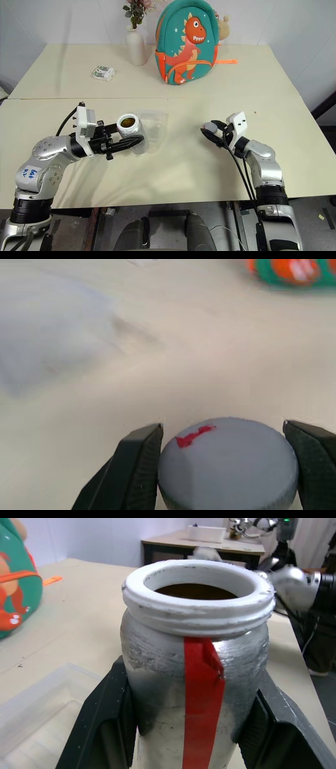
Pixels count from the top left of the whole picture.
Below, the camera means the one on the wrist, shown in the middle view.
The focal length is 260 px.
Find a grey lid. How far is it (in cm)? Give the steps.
Pixel: (227, 475)
Endpoints: (158, 476), (298, 476)
Apparent span = 298 - 158 = 140 px
Real span: about 4.3 cm
Distance from the camera = focal length * real span / apparent span = 260 * 4.3 / 140 = 8.0 cm
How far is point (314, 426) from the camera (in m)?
0.085
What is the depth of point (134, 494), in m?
0.063
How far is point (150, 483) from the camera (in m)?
0.076
